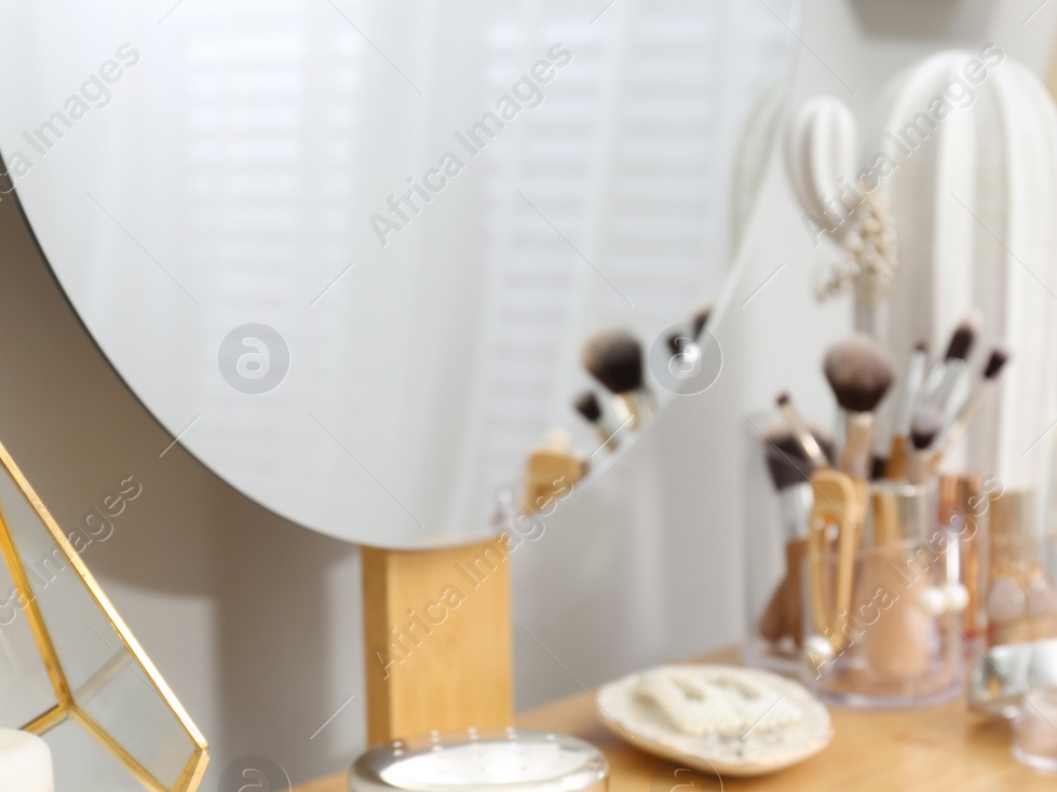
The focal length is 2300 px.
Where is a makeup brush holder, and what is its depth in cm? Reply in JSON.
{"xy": [888, 608], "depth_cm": 102.6}
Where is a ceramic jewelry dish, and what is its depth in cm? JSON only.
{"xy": [717, 717], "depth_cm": 93.3}
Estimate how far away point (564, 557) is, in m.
1.086
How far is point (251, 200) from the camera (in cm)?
84.0
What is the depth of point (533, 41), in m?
0.930
